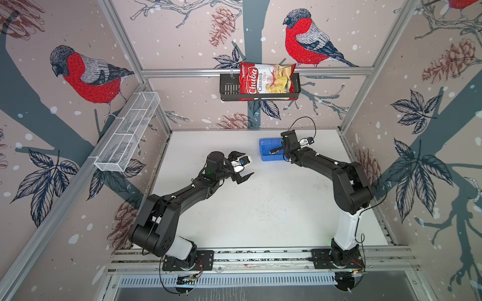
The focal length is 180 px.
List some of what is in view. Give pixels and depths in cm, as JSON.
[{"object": "white wire mesh shelf", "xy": [119, 150], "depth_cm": 72.6}, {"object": "aluminium mounting rail", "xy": [227, 260], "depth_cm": 75.8}, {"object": "red cassava chips bag", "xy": [255, 78], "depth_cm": 89.1}]
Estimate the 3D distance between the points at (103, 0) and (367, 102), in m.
1.306
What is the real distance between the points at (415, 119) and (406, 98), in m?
0.097
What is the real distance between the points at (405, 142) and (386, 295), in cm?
59.7
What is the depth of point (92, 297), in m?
0.680
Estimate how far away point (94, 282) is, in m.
0.670
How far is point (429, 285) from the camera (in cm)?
69.8
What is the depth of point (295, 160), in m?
0.736
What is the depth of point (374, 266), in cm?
73.6
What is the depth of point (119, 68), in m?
0.823
